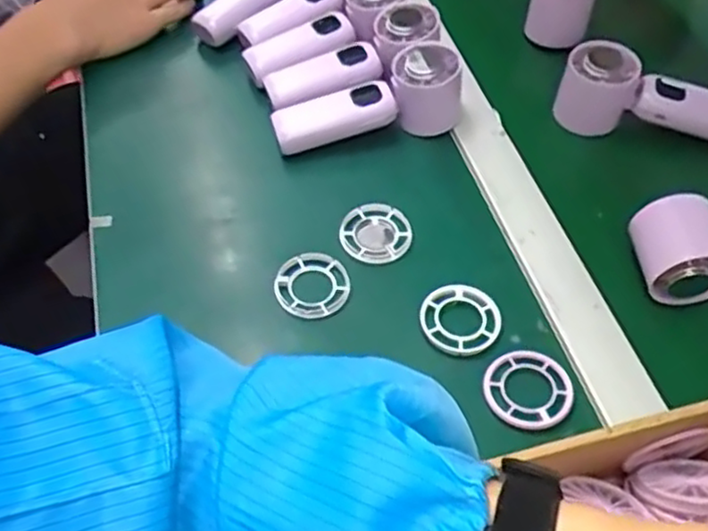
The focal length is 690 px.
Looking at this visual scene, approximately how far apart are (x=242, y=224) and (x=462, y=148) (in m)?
0.193

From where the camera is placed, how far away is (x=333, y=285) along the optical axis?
1.613 ft

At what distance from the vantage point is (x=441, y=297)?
1.569 feet

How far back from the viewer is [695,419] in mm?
355

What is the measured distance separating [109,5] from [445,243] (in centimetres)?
38.7

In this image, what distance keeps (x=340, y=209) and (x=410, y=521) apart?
322 millimetres

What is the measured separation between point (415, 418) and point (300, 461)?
0.054m

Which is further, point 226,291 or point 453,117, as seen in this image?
point 453,117

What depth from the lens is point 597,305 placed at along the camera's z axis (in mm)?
474

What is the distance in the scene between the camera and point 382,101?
1.857 ft

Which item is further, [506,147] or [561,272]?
[506,147]

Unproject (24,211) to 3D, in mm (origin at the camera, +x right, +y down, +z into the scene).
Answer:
(-394, -64, 808)

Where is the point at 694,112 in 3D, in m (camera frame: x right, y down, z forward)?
(0.266, -0.120, 0.563)

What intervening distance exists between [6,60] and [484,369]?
478 mm

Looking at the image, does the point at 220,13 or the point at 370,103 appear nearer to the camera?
the point at 370,103

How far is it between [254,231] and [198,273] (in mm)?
53

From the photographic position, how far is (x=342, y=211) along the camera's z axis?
0.536m

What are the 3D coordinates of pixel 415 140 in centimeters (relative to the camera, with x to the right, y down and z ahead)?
(5.0, -10.3, 58.0)

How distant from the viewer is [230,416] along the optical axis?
279 mm

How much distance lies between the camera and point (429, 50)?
573 mm

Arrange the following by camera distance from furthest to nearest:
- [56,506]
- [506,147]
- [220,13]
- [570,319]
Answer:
[220,13]
[506,147]
[570,319]
[56,506]

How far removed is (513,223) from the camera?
20.57 inches

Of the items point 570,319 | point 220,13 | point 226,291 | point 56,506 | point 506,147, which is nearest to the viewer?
point 56,506
